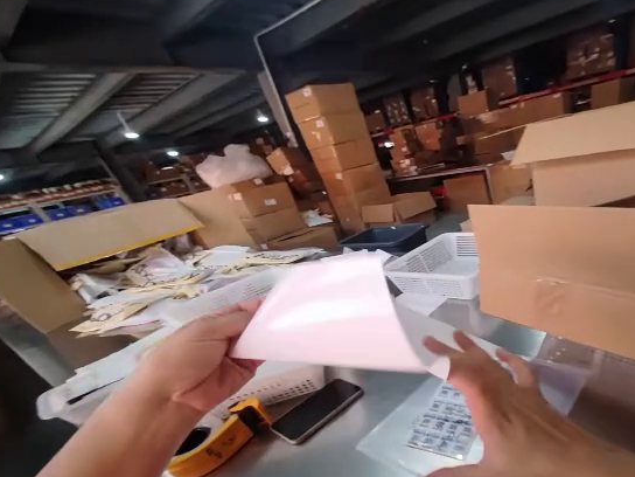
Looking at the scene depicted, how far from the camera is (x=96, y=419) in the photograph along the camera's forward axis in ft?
0.741

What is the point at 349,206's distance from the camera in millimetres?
4817

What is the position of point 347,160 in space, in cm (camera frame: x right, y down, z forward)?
(38.1, -118.8, 465.3)

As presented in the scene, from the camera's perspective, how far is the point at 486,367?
23.8 centimetres

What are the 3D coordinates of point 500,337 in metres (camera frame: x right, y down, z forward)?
(0.481, 0.340, 0.866)

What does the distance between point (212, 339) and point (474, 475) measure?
0.218 meters

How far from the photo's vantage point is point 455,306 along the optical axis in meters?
0.898

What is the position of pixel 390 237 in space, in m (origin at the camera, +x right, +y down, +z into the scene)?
(0.467, -0.015, 2.367)

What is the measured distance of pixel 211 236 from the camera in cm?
231.0

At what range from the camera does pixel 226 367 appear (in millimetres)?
266

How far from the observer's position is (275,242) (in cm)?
483.9

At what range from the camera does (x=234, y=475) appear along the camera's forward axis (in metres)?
0.600

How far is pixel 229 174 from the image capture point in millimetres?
5284
